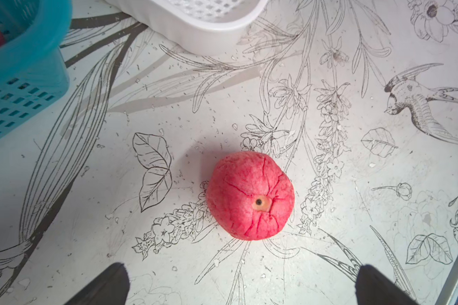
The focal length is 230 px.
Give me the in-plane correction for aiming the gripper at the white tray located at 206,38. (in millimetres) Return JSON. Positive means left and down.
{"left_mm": 29, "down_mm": -75}
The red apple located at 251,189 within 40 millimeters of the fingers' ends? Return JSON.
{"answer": false}
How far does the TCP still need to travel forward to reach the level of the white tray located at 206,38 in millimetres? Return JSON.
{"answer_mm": 142}
